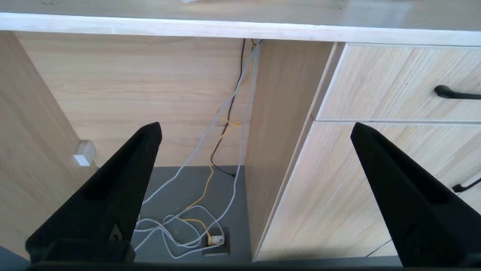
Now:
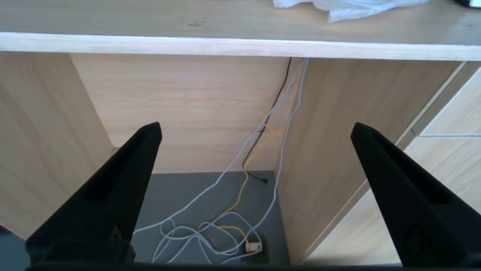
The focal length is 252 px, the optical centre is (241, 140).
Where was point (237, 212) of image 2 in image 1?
[203, 206]
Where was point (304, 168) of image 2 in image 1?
[258, 161]
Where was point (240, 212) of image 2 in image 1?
[206, 206]
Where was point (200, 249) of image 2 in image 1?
[162, 241]
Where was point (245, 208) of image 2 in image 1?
[210, 201]
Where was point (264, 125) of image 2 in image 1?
[227, 119]
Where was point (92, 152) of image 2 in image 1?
[50, 142]
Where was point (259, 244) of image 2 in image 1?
[222, 237]
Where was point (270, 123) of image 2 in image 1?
[231, 117]
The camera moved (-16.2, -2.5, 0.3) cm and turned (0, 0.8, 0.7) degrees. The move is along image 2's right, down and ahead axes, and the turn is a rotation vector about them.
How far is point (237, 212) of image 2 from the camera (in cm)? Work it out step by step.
Match in image 1: (203, 206)
Lens distortion: small
Corrected for the turn = (203, 206) rotated by (0, -0.8, -0.7) degrees = (200, 207)
Shift in x = 200 − 237 = -37 px
Pixels from centre = 200 − 241 = -41 px
Depth = (focal length × move right − pixels from centre × move ahead) ÷ shift = (252 × (-16.2) − (-41) × 0.3) ÷ (-37) = (-4082.4 − (-12.3)) ÷ (-37) = -4070.1 ÷ (-37) = 110.0 cm
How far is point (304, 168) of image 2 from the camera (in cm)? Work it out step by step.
Match in image 1: (258, 161)
Lens distortion: small
Corrected for the turn = (258, 161) rotated by (0, -0.8, -0.7) degrees = (255, 161)
Shift in x = 255 − 304 = -49 px
Pixels from centre = 255 − 241 = 14 px
Depth = (focal length × move right − pixels from centre × move ahead) ÷ shift = (252 × (-16.2) − 14 × 0.3) ÷ (-49) = (-4082.4 − 4.2) ÷ (-49) = -4086.6 ÷ (-49) = 83.4 cm
